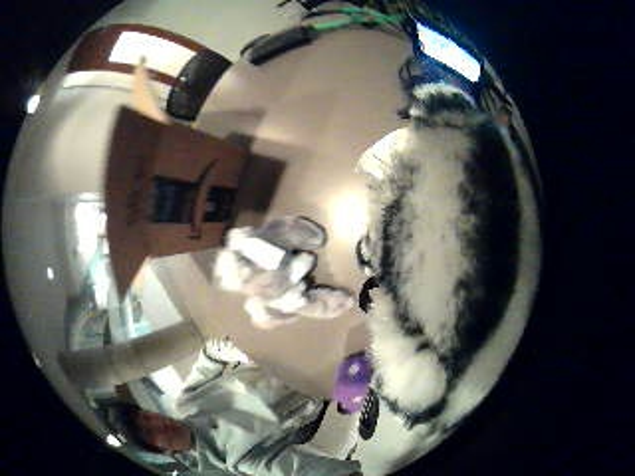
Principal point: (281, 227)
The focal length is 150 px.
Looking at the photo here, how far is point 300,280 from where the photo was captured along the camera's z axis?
0.647ft

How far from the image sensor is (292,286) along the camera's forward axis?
19.2cm

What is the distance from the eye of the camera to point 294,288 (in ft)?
0.629
